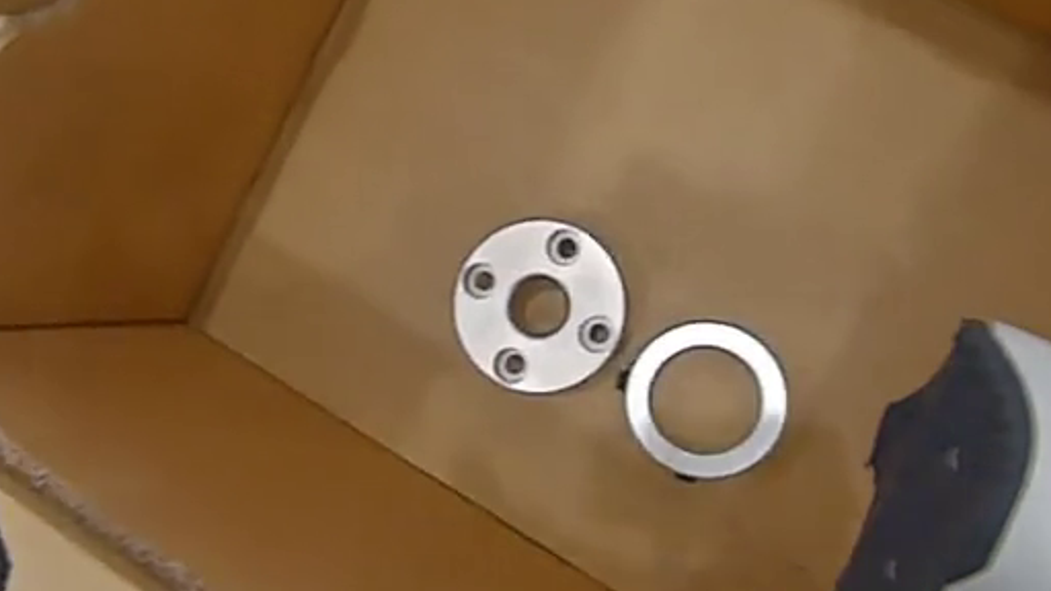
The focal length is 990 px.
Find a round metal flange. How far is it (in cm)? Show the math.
Position in the image: (522, 257)
Edge pixels: (539, 220), (539, 392)
Apparent size = 392 - 220 = 172 px
Physical size ~ 5.6 cm
Depth = focal length * physical size / apparent size = 990 * 5.6 / 172 = 32.2 cm
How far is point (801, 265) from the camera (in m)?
0.312
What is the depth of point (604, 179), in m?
0.330
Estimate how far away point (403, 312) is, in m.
0.355
